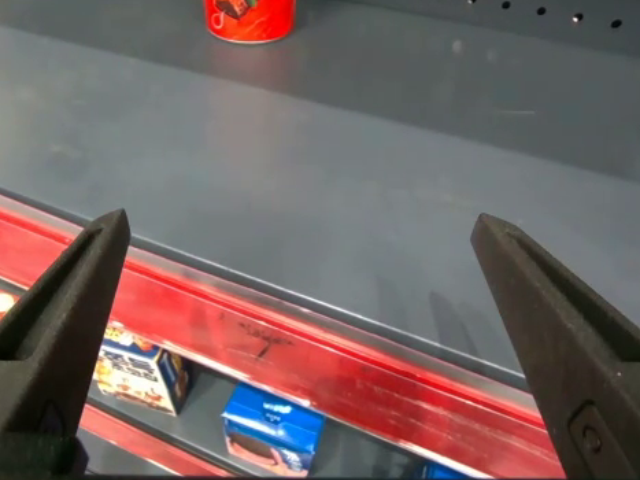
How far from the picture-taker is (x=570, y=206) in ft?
0.70

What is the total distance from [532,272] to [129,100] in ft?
0.72

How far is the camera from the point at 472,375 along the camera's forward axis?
0.16 meters

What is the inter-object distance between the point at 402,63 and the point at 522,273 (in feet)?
0.69

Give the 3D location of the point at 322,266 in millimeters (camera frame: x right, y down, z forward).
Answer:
(0, 11, 182)

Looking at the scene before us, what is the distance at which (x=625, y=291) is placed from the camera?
0.617 feet

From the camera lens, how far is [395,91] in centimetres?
26.1

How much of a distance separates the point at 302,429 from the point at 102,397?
10.19 inches

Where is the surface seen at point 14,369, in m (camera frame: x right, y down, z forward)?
(-0.048, 0.021, 0.066)

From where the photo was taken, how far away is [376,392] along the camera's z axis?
0.17 meters

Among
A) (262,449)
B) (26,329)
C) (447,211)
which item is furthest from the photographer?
(262,449)

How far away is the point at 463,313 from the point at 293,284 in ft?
0.21

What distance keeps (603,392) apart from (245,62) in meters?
0.25

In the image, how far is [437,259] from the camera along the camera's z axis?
0.620ft

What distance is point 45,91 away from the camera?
0.773ft

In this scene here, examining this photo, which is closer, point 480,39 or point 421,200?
point 421,200

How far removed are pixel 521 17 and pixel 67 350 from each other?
1.193ft

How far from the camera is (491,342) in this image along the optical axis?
0.554ft

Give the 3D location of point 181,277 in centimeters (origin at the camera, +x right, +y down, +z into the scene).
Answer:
(-5.5, 1.5, 17.4)

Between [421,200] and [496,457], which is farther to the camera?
[421,200]

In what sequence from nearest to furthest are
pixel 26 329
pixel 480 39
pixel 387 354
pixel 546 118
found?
pixel 26 329 → pixel 387 354 → pixel 546 118 → pixel 480 39

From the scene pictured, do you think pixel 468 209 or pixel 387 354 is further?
pixel 468 209

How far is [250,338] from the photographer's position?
0.17 m
